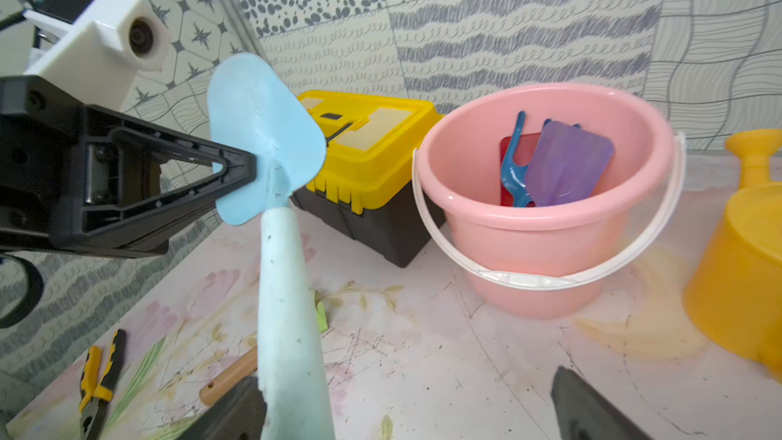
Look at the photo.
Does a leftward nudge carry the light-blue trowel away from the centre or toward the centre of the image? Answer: away from the centre
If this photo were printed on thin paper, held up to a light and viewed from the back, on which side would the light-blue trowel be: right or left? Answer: right
